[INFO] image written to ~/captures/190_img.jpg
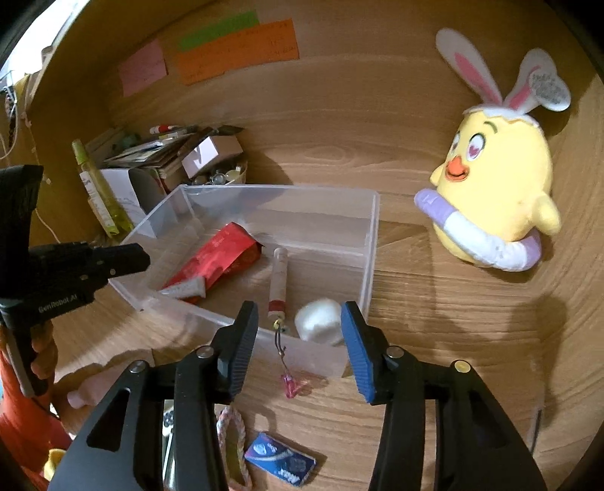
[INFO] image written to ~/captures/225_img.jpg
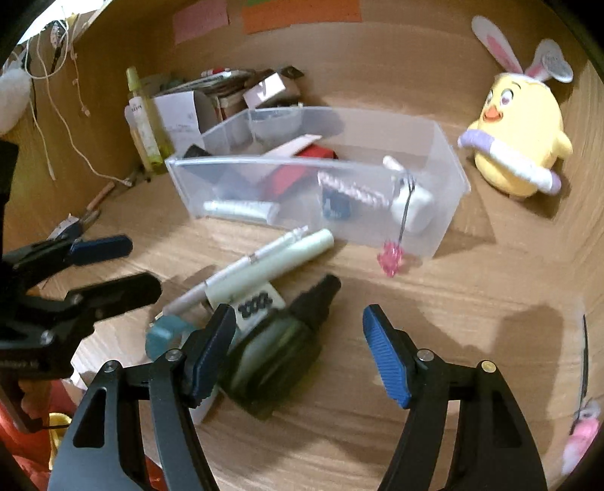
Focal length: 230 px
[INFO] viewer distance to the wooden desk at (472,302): 14 cm.
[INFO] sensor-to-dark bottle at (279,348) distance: 10 cm.
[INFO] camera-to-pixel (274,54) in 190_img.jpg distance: 23 cm.
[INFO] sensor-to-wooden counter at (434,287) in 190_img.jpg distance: 21 cm.
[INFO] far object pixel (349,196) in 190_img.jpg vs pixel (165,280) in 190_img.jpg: Pixel (165,280) in 190_img.jpg.
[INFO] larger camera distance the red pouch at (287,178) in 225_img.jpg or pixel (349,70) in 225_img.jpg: Pixel (349,70) in 225_img.jpg.
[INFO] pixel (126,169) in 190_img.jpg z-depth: 26 cm.
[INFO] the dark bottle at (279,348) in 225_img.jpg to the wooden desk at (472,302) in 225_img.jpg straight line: 15 cm.
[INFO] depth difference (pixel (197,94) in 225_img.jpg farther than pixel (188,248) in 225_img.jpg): 4 cm.
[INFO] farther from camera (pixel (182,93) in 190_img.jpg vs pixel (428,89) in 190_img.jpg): Pixel (182,93) in 190_img.jpg.
